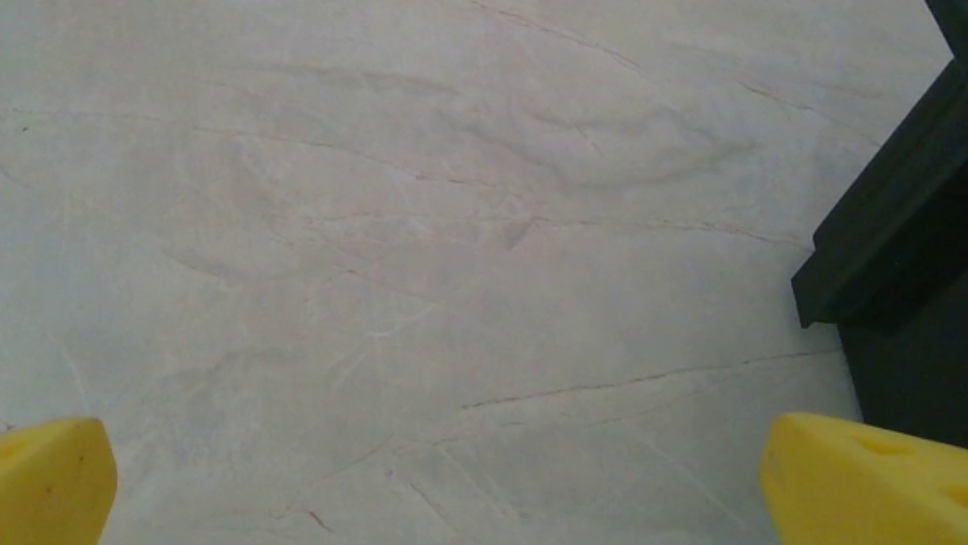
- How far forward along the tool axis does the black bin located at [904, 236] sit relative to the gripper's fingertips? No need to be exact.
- 4 centimetres
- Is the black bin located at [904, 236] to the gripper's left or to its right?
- right
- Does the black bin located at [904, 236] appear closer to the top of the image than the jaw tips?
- yes
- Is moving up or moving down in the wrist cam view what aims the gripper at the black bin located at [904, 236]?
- up
